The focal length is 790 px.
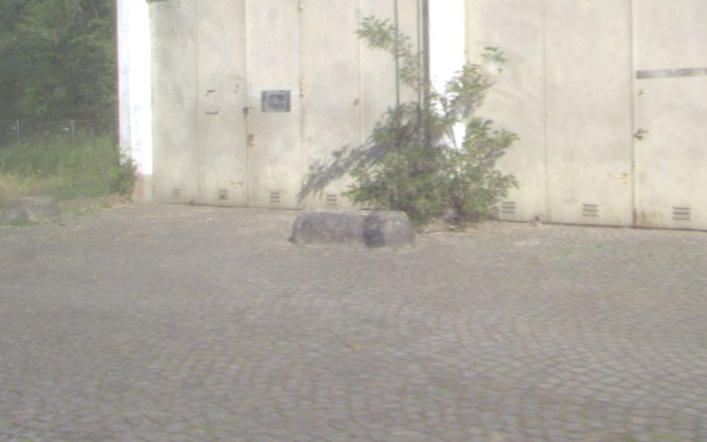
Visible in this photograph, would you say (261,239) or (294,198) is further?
(294,198)

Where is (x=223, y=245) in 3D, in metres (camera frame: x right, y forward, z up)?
(-1.41, 8.93, -0.25)

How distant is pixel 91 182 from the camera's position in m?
15.2

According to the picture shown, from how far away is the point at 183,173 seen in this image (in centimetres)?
1334

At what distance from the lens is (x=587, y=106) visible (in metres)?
9.19

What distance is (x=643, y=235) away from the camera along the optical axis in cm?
876

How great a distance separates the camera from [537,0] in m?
9.43

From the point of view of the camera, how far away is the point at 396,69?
35.1 feet

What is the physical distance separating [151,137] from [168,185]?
86 centimetres

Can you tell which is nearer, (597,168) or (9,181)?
(597,168)

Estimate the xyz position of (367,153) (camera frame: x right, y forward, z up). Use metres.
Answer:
(0.20, 11.12, 0.91)

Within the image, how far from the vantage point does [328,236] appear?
857 centimetres

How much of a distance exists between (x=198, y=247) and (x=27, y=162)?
820cm

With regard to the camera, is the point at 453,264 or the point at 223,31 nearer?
the point at 453,264

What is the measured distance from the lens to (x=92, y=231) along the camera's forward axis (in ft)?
34.7

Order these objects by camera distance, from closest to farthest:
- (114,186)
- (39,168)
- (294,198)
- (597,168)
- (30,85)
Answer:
(597,168)
(294,198)
(114,186)
(39,168)
(30,85)

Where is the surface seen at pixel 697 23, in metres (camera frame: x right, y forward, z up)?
(3.82, 8.36, 2.09)

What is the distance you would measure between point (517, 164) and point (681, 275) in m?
3.43

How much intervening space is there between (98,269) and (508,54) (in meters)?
5.31

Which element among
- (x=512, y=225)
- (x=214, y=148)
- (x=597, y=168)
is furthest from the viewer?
(x=214, y=148)

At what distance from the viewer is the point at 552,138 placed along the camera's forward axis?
9.49m

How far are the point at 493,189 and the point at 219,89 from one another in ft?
16.5

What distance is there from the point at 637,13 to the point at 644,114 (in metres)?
1.12
